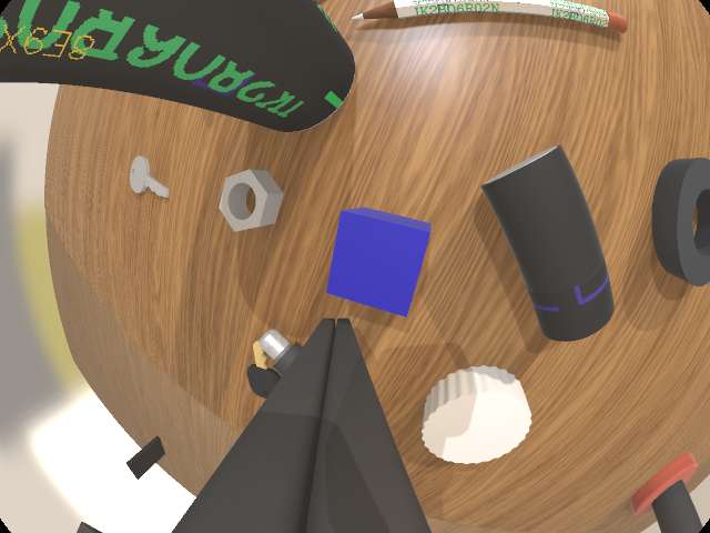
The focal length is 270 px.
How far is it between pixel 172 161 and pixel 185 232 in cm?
4.7

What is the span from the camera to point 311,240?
0.121 m

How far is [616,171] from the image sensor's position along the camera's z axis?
0.239ft

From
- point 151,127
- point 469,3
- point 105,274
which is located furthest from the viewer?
point 105,274

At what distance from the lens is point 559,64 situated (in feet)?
0.225

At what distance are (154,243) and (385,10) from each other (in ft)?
0.647

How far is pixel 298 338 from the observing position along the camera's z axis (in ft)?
0.449

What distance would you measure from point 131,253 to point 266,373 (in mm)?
154

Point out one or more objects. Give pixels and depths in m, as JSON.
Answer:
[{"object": "plug", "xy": [279, 350], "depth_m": 0.125}, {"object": "pencil", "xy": [500, 6], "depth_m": 0.063}, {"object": "cap", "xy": [475, 415], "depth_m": 0.098}, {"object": "key", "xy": [261, 373], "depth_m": 0.149}, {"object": "cube", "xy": [377, 259], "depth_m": 0.084}, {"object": "battery", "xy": [554, 244], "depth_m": 0.064}]

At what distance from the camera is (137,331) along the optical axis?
199 millimetres

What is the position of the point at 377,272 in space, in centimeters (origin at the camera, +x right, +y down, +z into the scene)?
(0.7, 0.2, 8.5)

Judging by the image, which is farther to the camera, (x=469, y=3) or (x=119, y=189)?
(x=119, y=189)

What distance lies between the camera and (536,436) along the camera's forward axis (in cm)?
11.2

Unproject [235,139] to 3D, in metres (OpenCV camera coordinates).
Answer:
(-0.061, -0.065, 0.119)

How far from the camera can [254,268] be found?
13.4cm

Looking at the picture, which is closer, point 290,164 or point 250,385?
point 290,164

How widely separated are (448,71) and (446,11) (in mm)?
30

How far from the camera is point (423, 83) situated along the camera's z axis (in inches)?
3.54
